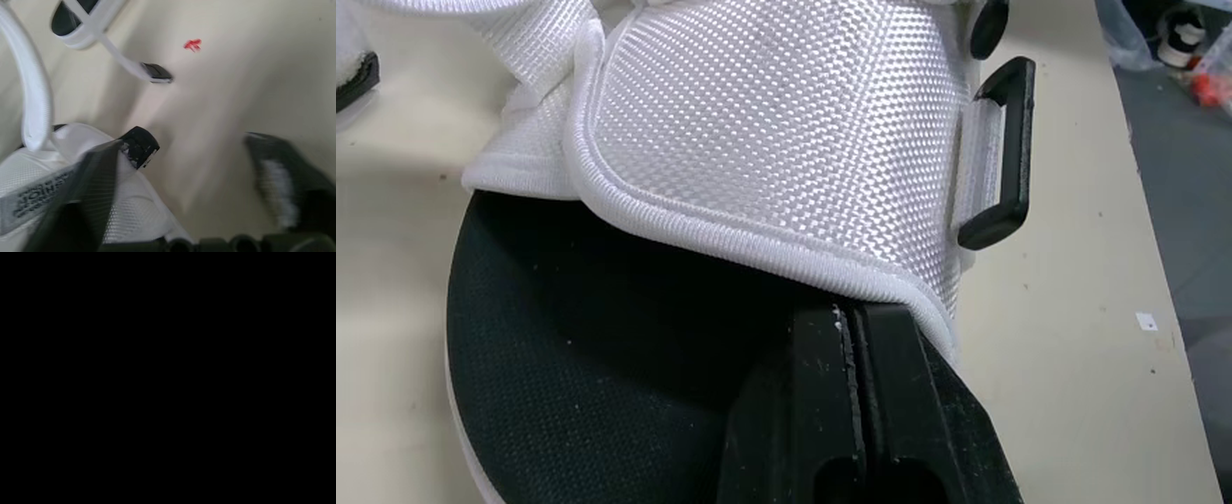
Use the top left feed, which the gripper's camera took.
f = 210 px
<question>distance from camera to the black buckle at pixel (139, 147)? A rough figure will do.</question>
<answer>about 11 cm</answer>
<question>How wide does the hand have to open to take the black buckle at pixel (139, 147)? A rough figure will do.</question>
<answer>about 2 cm</answer>
